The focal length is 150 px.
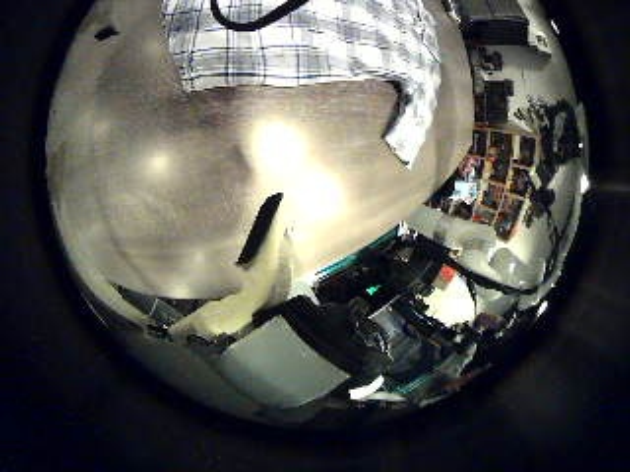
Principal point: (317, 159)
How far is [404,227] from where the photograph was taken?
44.6cm

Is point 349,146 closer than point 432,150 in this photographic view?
Yes

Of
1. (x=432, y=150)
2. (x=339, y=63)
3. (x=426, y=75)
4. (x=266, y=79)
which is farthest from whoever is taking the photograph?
(x=432, y=150)

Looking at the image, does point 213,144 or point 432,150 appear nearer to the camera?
point 213,144

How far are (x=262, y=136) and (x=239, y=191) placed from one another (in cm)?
6.1

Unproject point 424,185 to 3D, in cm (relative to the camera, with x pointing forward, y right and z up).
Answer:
(31.2, 26.1, -6.5)

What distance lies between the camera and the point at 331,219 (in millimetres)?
199

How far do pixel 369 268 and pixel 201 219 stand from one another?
463 mm

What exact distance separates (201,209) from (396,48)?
0.358 m

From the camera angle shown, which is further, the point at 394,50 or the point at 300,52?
the point at 394,50

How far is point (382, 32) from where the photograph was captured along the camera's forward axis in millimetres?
176

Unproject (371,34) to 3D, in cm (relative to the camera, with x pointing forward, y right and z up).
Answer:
(16.7, 7.8, 18.1)

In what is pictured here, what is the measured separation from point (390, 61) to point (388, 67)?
0.55 inches

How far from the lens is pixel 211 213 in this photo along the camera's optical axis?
129 mm

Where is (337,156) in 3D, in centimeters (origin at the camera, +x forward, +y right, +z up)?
(18.4, 2.5, 0.3)

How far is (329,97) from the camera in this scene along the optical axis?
165mm

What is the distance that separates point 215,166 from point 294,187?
0.283ft

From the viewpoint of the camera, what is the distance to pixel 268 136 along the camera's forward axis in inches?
5.67

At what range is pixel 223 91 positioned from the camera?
0.383 ft

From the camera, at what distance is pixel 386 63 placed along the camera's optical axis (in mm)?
186

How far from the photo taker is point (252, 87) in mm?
128

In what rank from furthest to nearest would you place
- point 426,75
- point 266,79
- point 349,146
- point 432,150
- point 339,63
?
1. point 432,150
2. point 426,75
3. point 349,146
4. point 339,63
5. point 266,79

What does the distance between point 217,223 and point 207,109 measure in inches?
4.59
